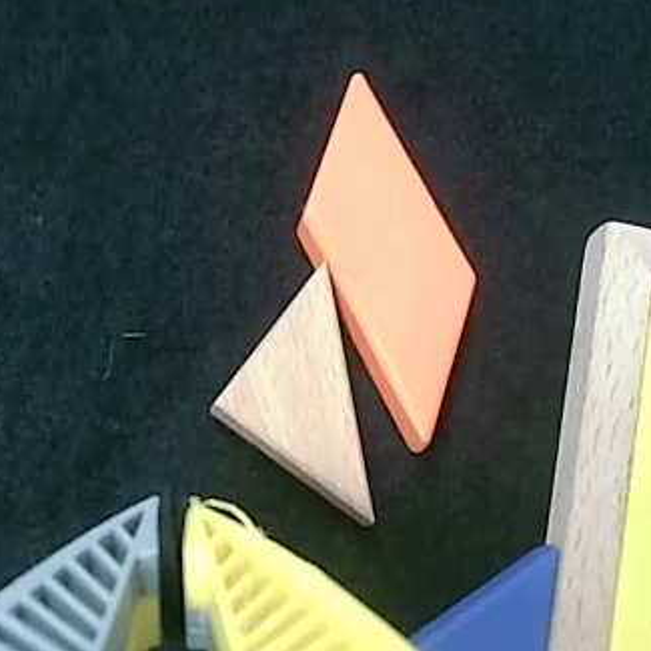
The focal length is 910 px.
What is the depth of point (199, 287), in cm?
17.2
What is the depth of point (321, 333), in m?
0.164
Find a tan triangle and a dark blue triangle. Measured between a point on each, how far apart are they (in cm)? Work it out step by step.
Tan triangle: at (287, 401), depth ≈ 16.0 cm
Dark blue triangle: at (487, 641), depth ≈ 15.1 cm
Gap across the image ≈ 5.1 cm
Depth gap = 16.0 - 15.1 = 0.9 cm
Straight-line distance = √(gap across the image² + depth gap²) = √(5.1² + 0.9²) = 5.2 cm
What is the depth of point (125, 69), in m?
0.183
